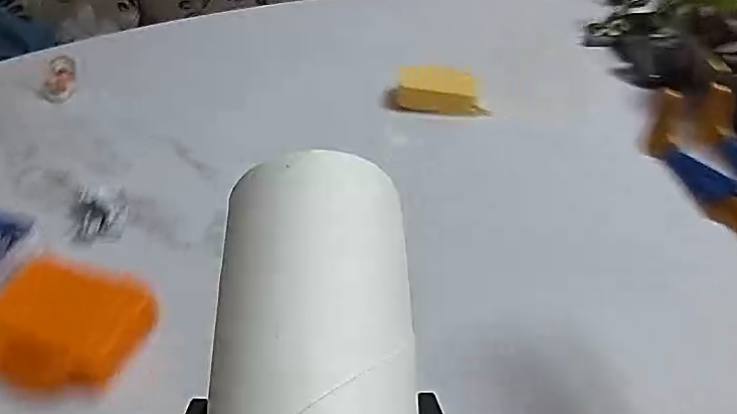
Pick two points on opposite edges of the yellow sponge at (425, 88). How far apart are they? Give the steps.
True span ≈ 5.7 cm
Edge pixels: (392, 85), (480, 94)
Span in the image = √((480 − 392)² + (94 − 85)²) = 88 px
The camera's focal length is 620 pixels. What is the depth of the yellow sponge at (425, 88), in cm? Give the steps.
Depth = focal length × true span ÷ span in the image = 620 × 5.7 ÷ 88 = 40.2 cm
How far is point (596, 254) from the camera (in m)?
0.274
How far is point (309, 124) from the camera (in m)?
0.393
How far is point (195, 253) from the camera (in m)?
0.293
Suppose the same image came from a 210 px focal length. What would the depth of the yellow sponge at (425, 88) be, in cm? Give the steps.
Depth = focal length × true span ÷ span in the image = 210 × 5.7 ÷ 88 = 13.6 cm
